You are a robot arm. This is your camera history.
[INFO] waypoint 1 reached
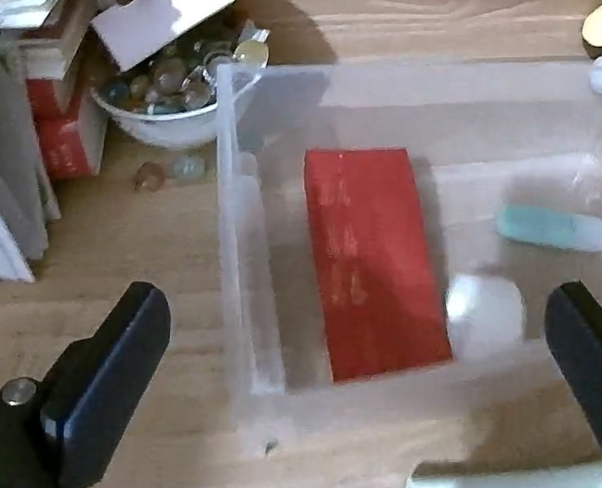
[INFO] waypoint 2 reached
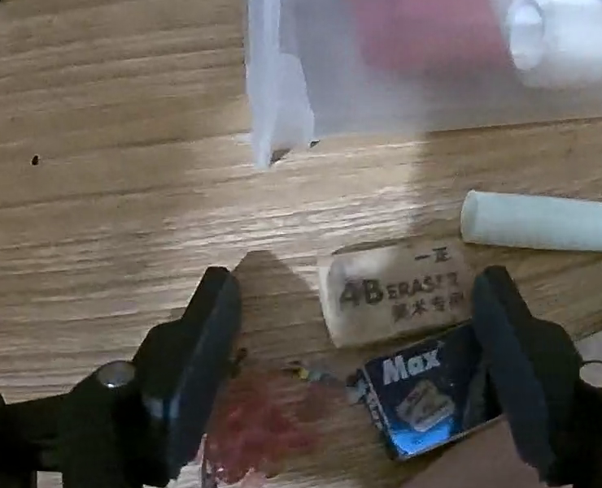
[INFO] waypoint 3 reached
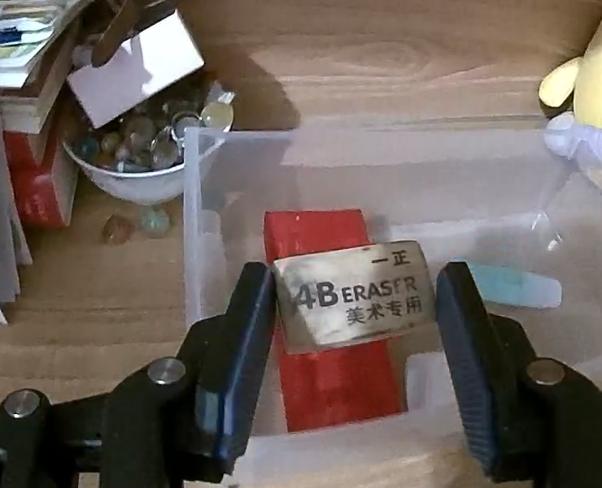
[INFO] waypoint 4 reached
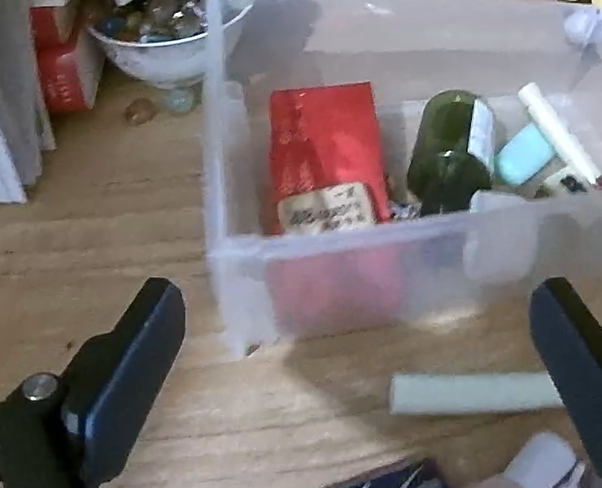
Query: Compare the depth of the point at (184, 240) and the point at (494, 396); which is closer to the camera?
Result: The point at (494, 396).
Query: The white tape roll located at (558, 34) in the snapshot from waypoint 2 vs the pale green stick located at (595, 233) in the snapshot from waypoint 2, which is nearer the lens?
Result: The white tape roll.
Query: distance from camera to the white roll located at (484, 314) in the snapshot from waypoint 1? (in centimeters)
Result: Roughly 23.6 cm.
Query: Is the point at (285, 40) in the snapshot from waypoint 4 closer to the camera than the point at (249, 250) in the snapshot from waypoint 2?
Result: No.
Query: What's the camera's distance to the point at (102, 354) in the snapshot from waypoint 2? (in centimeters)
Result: Roughly 12.6 cm.
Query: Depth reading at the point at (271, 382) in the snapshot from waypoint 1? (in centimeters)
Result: Roughly 20.7 cm.
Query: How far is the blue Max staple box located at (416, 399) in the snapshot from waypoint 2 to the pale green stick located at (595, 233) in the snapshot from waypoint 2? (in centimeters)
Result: Roughly 7.6 cm.
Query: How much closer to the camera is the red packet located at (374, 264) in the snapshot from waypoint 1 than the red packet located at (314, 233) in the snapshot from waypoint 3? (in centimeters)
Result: 3.9 cm.
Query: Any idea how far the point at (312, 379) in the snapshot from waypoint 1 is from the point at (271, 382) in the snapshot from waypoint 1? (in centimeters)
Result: Roughly 2.3 cm.
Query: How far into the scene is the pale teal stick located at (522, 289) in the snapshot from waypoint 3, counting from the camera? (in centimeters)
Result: Roughly 27.8 cm.
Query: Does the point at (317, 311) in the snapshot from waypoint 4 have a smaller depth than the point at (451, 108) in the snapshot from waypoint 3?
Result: Yes.
